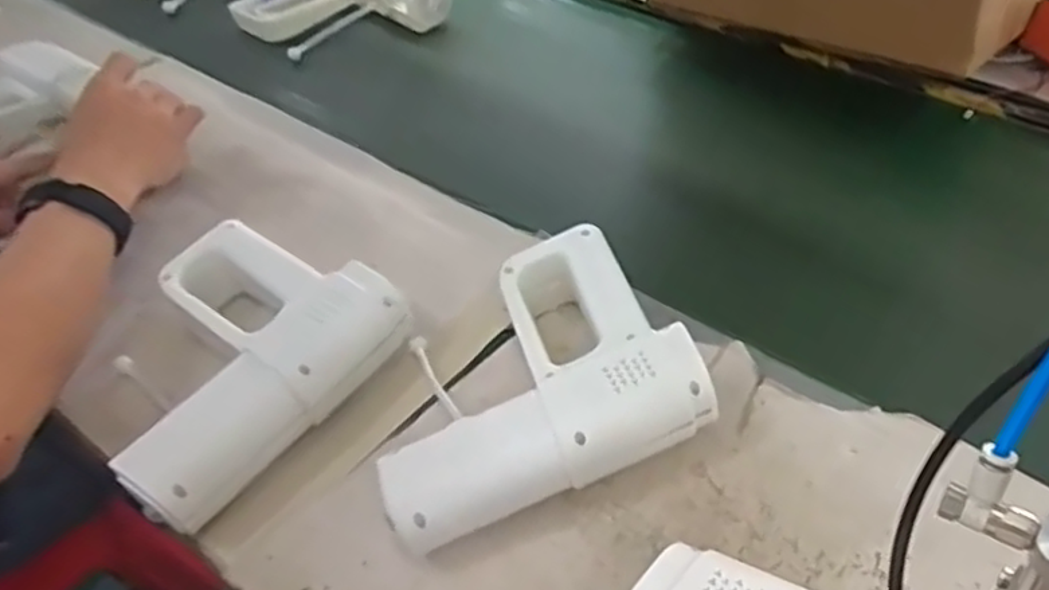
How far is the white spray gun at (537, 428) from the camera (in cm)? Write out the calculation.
Opposite edges: (378, 482), (685, 327)
Real size ≈ 23.2 cm
Size in the image = √((685 - 378)² + (482 - 327)²) = 344 px
Focal length ≈ 810 px
Distance = focal length · real size / size in the image = 810 · 23.2 / 344 = 54.6 cm
